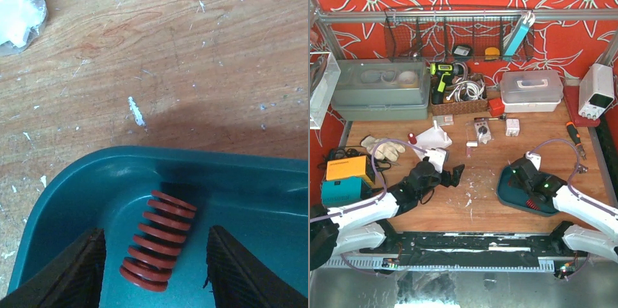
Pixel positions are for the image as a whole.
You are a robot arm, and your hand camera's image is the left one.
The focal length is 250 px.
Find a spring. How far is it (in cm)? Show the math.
Pixel: (158, 243)
Edge pixels: (140, 286), (176, 198)
Apparent span = sqrt((176 - 140)^2 + (286 - 198)^2) = 95 px
Actual span: about 5.1 cm
Depth = focal length * actual span / apparent span = 250 * 5.1 / 95 = 13.4 cm
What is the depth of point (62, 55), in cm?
22.2
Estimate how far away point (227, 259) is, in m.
0.071
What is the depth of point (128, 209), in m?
0.172
